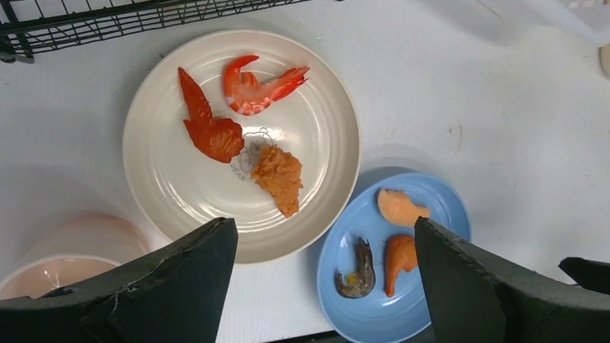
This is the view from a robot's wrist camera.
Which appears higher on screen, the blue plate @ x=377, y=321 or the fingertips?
the fingertips
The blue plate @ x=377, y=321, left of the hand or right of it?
right
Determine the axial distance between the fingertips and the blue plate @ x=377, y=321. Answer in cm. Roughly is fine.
around 6 centimetres
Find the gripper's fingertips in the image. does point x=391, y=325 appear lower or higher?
lower
